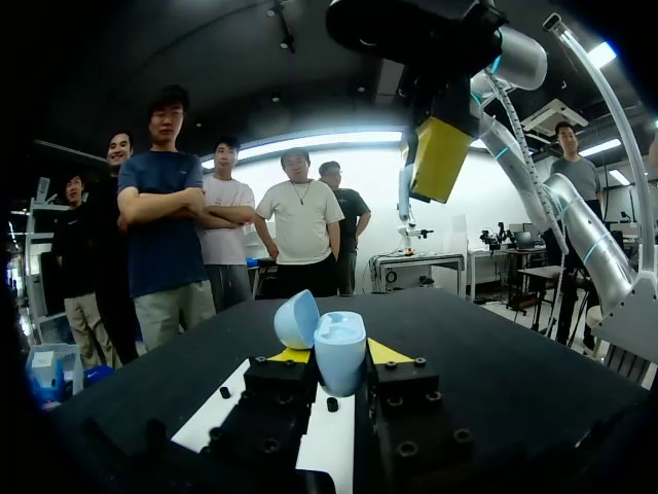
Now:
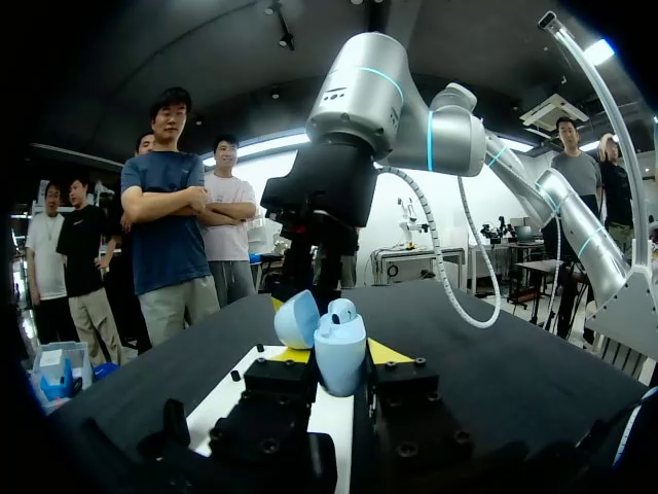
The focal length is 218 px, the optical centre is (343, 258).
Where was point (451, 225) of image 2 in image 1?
[451, 231]
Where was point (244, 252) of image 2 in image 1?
[241, 256]
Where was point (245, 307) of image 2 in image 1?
[242, 311]
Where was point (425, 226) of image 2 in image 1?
[424, 232]
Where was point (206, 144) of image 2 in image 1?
[206, 146]
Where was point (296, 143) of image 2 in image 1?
[296, 147]
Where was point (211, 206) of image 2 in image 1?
[208, 209]
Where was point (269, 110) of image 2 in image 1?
[269, 113]
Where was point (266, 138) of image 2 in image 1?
[266, 141]
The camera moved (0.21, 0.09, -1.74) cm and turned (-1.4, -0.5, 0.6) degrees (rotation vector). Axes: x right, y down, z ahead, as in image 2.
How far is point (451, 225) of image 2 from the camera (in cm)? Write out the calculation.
In image 1: (451, 231)
Lens distortion: too large to triangulate
Estimated depth ≈ 293.6 cm
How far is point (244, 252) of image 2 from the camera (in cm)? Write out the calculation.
In image 1: (241, 256)
Lens distortion: too large to triangulate
Estimated depth ≈ 128.0 cm
